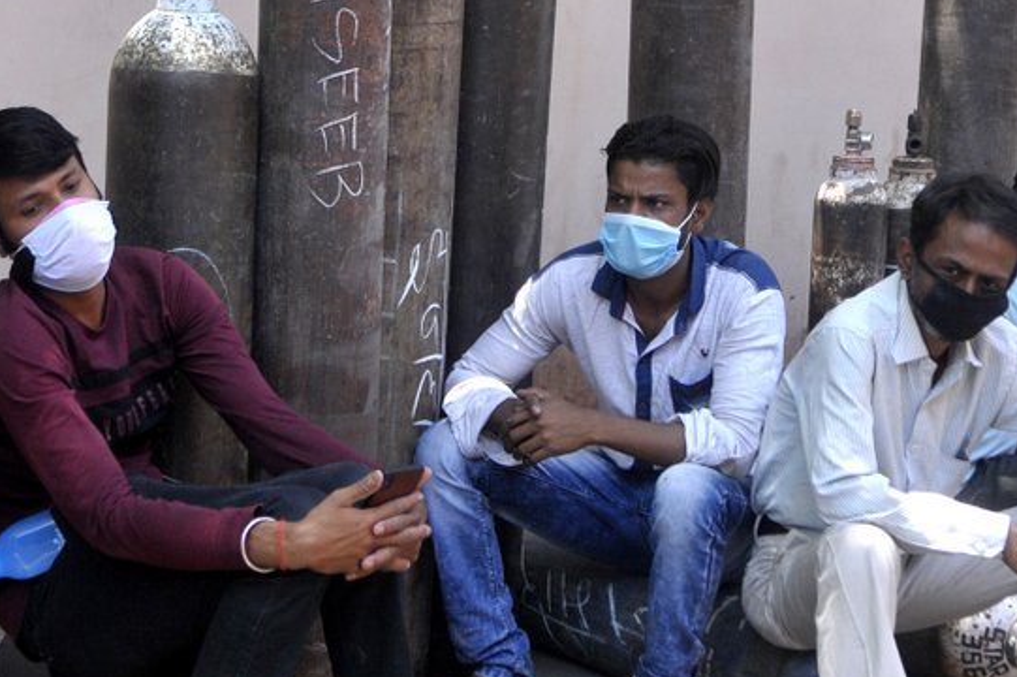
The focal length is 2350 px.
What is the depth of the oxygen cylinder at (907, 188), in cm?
529.7
